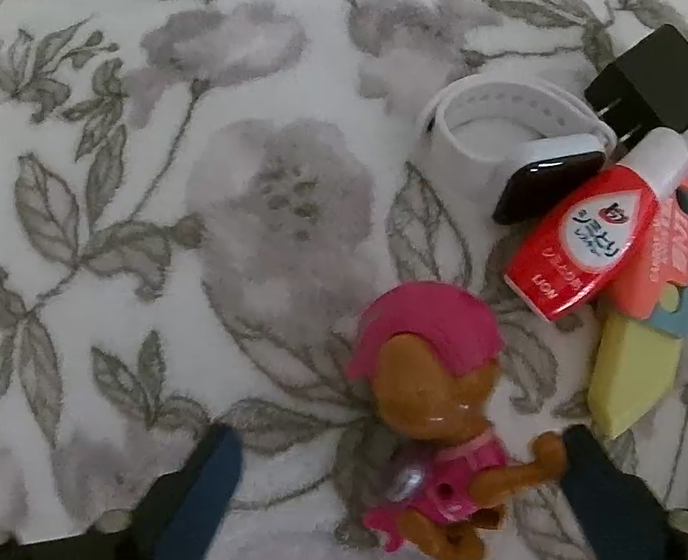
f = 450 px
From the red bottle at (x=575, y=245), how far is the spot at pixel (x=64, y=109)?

19.1 centimeters

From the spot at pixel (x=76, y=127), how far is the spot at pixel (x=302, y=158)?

9.4 centimeters

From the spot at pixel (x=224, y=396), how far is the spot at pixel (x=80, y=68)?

14.7 centimeters

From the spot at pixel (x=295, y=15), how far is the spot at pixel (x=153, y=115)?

6.6 centimeters

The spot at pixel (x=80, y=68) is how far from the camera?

15.2 centimeters

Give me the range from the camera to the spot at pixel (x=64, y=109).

14.9 centimeters

